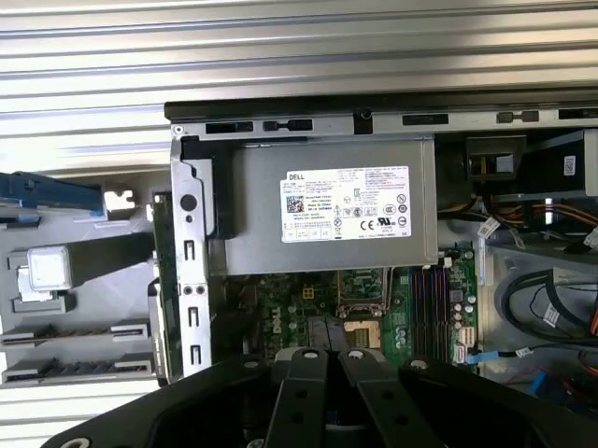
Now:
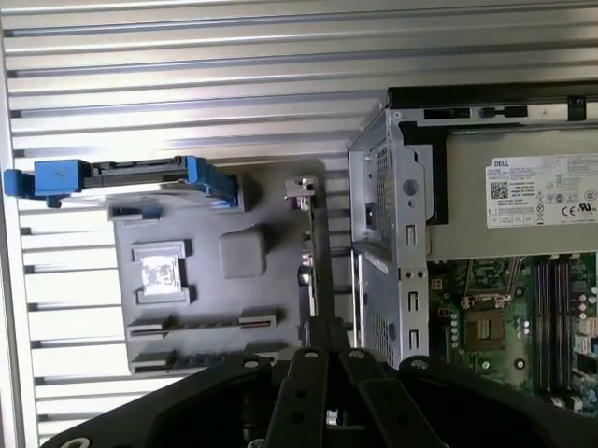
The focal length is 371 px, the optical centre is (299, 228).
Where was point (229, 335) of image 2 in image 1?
[105, 343]
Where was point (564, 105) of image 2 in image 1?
[350, 119]
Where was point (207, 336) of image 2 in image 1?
[86, 344]
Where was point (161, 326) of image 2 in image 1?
[33, 334]
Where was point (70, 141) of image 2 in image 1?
out of view
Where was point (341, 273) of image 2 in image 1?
hidden
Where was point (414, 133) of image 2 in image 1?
[195, 147]
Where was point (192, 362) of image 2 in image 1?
[67, 370]
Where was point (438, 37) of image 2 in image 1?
[315, 45]
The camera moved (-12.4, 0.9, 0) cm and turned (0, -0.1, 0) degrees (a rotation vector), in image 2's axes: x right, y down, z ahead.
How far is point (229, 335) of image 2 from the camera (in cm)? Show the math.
Same point in image 1: (105, 343)
Lens distortion: small
With the camera's turn undone = (105, 343) rotated by (0, 0.1, 0) degrees = (106, 343)
Shift in x = 106 - 229 = -123 px
Pixels from centre = 106 - 299 = -193 px
Depth = (focal length * move right - pixels from centre * move ahead) / shift = (371 * (-12.4) - (-193) * 0) / (-123) = (-4600.4 - 0) / (-123) = -4600.4 / (-123) = 37.4 cm
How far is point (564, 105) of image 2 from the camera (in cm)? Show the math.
Same point in image 1: (350, 119)
Lens distortion: small
With the camera's turn undone = (350, 119) rotated by (0, 0.1, 0) degrees = (351, 119)
Shift in x = 351 - 564 = -213 px
Pixels from centre = 351 - 299 = 52 px
Depth = (focal length * move right - pixels from centre * move ahead) / shift = (371 * (-12.4) - 52 * 0) / (-213) = (-4600.4 - 0) / (-213) = -4600.4 / (-213) = 21.6 cm
